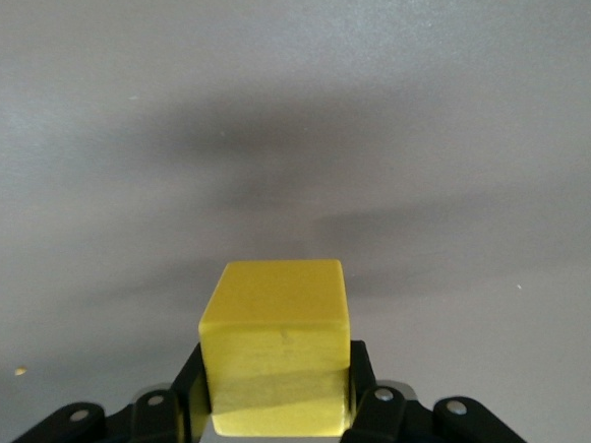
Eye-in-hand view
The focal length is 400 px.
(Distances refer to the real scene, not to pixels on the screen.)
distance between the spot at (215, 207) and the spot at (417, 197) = 109 mm
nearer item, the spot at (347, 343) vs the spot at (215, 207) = the spot at (347, 343)
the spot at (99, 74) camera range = 197 mm
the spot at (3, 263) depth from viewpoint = 237 mm
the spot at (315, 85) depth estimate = 192 mm
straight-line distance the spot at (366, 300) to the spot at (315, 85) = 123 mm
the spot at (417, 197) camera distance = 207 mm
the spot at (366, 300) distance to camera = 229 mm
